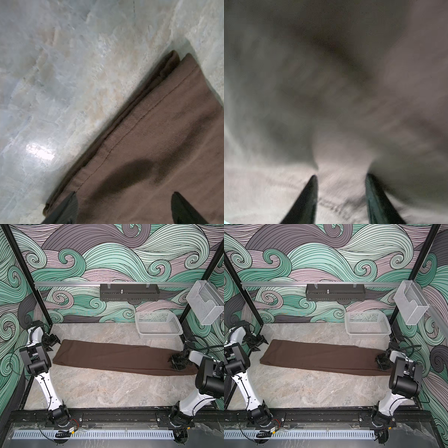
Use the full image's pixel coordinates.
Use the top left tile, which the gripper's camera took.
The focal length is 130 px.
Ignoring sideways offset, the trousers at (183, 148) are ahead of the fingertips along the gripper's axis by 7.5 cm.
Measured left/right from the fingertips, the trousers at (183, 148) sit 7.8 cm right.
